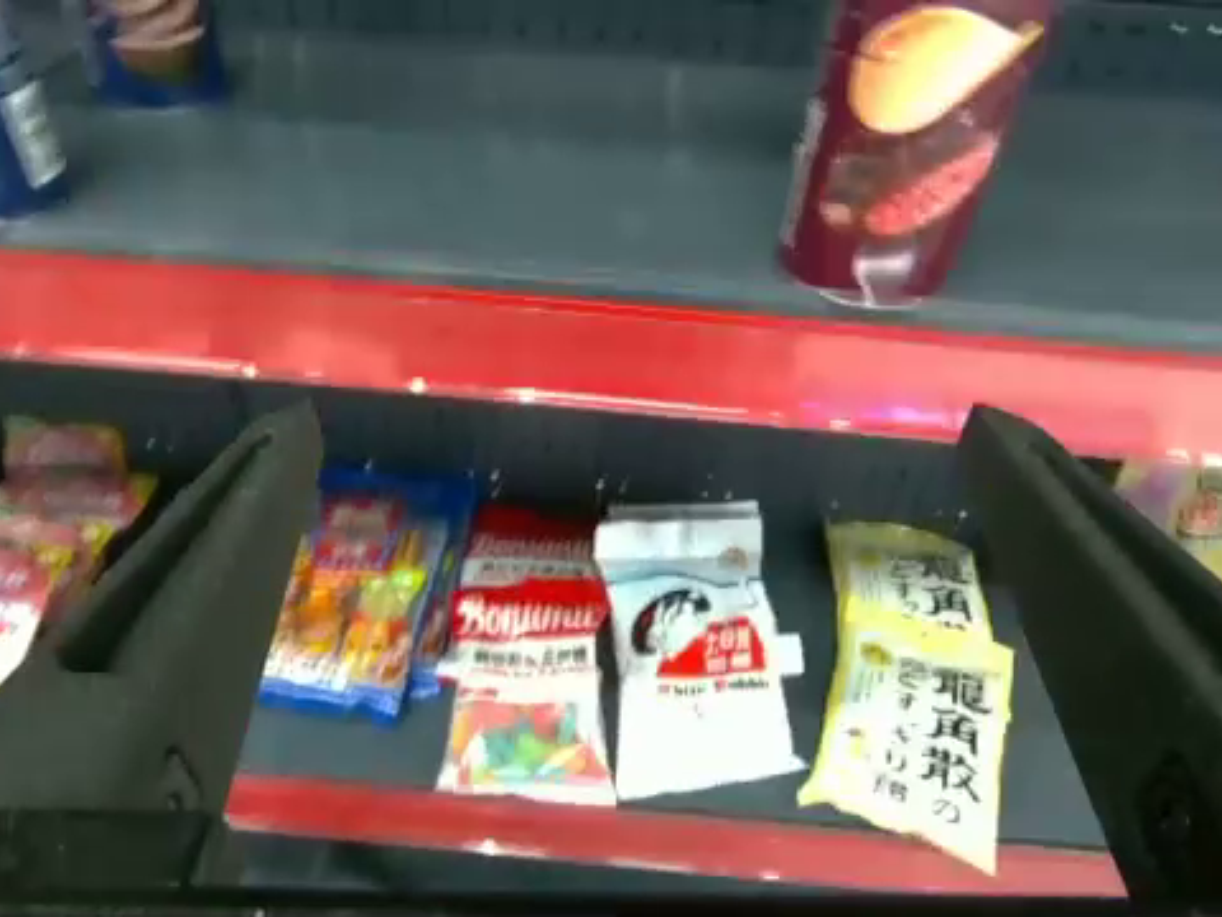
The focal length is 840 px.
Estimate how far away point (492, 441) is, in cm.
75.4
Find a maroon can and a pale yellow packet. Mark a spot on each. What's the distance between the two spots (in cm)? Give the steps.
Maroon can: at (927, 62), depth ~ 25.4 cm
Pale yellow packet: at (899, 571), depth ~ 73.5 cm
Difference across the image ~ 28.0 cm
Depth difference = 73.5 - 25.4 = 48.1 cm
Distance = sqrt(difference across the image**2 + depth difference**2) = sqrt(28.0**2 + 48.1**2) = 55.7 cm
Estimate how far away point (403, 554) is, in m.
0.704
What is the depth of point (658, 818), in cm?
58.5
